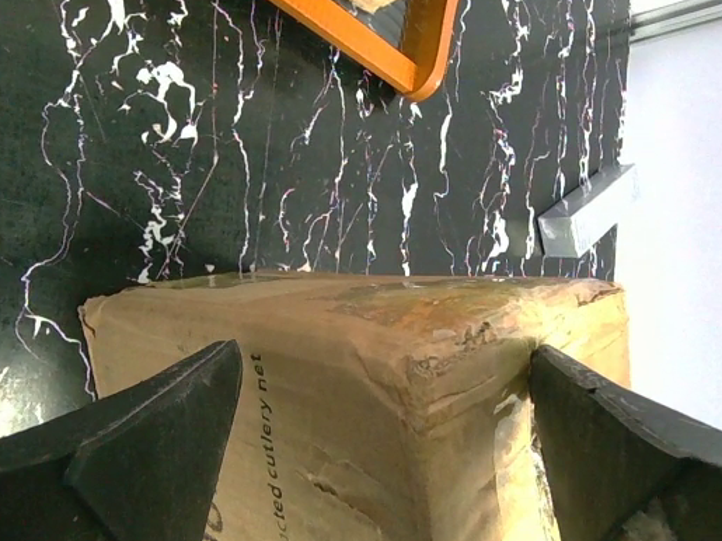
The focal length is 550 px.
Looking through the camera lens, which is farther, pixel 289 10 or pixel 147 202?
pixel 289 10

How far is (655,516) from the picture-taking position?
7.7 centimetres

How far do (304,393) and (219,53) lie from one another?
24.1cm

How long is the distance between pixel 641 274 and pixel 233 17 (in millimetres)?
616

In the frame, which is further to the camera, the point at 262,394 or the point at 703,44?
the point at 703,44

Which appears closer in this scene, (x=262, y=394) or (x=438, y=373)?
(x=438, y=373)

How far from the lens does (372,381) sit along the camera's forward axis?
11.6cm

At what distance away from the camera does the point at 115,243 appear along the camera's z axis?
276mm

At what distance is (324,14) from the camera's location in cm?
33.0

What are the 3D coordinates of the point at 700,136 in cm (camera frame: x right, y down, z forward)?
(43.5, -17.2, 68.0)

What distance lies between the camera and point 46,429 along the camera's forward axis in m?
0.089

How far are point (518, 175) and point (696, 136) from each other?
13.21 inches

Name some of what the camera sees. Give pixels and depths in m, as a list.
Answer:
- box [345, 436]: 0.126 m

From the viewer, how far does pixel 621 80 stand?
0.680m

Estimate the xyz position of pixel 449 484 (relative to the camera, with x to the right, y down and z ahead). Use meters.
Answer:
(0.019, 0.046, 0.114)

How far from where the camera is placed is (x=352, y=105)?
0.378 meters

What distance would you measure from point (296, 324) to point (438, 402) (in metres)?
0.045

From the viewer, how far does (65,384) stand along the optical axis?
261 mm
